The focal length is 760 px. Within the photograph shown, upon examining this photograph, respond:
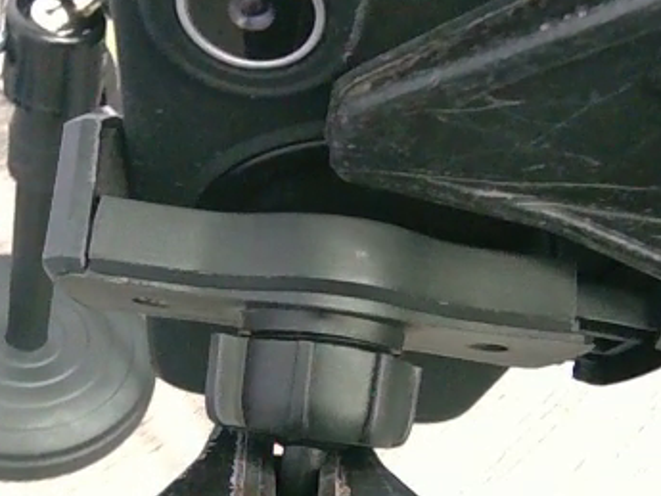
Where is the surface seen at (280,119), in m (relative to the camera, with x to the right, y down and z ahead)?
(-0.006, -0.015, 0.094)

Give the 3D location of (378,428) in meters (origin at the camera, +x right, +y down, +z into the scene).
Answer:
(0.007, 0.026, 0.107)

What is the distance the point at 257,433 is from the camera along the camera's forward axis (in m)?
0.106

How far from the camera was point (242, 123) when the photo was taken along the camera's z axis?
95 millimetres

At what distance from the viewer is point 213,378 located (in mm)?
110

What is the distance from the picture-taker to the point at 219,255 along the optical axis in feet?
0.327

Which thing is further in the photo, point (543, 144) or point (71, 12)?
point (71, 12)

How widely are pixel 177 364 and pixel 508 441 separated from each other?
11.10 inches

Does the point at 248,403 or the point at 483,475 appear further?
the point at 483,475

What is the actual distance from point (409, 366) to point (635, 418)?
35.8 centimetres

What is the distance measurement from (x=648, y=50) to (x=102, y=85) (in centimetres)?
18.1

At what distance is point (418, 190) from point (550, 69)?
23 millimetres

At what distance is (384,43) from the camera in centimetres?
8.4

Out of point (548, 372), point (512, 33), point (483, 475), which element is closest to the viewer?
point (512, 33)

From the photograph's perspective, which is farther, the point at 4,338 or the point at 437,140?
the point at 4,338

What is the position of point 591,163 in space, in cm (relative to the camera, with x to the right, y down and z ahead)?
(2.9, -0.9, 8.6)

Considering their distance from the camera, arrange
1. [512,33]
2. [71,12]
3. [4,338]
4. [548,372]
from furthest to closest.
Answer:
[548,372], [4,338], [71,12], [512,33]

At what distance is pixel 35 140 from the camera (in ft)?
0.732

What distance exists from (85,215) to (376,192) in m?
0.039

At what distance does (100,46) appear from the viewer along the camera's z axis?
21.1 centimetres

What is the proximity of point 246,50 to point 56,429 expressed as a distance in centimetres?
24.4

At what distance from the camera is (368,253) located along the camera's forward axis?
10.0 centimetres

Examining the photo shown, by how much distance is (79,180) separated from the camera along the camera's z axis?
0.100 metres
